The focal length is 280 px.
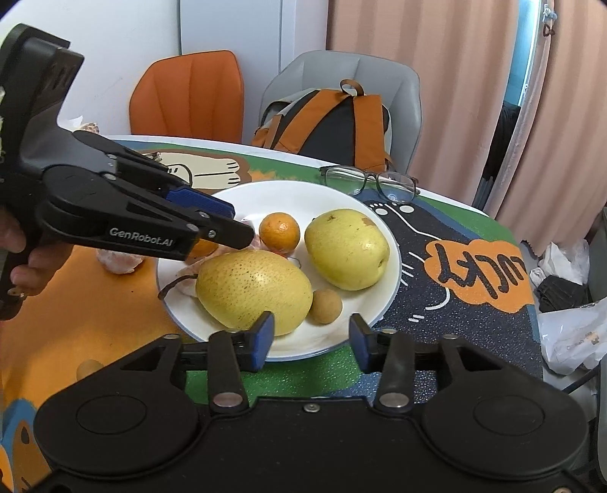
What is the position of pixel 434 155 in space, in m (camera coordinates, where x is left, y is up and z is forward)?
(-0.633, 0.484, 1.294)

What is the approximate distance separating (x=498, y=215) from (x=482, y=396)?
5.482 ft

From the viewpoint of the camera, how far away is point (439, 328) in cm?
22.2

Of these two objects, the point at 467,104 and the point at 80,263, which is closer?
the point at 80,263

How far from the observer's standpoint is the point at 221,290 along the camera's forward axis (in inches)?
6.63

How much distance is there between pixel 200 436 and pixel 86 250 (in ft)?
1.097

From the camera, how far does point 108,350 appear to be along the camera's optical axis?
0.182 meters

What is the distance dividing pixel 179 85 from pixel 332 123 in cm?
69.3

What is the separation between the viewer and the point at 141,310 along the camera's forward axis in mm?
216

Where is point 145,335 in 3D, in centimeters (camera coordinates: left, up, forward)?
(13.8, -7.1, 19.9)

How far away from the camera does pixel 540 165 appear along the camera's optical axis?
105.3 centimetres

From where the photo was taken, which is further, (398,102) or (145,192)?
(398,102)

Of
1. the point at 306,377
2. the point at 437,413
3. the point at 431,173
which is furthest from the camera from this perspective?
the point at 431,173

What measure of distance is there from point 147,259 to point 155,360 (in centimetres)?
22.2

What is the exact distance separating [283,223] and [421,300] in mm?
144

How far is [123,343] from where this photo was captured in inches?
7.46

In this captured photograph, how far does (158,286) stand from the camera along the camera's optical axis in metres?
0.190

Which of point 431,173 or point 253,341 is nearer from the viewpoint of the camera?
point 253,341

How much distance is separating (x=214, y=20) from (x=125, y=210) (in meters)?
1.148

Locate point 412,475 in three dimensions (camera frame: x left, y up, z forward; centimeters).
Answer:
(-1.7, -3.7, 3.3)

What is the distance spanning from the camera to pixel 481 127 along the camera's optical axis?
1.096 m

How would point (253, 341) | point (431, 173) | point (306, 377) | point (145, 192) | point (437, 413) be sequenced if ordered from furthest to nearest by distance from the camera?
point (431, 173)
point (306, 377)
point (145, 192)
point (253, 341)
point (437, 413)

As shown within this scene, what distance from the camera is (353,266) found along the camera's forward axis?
0.669 ft
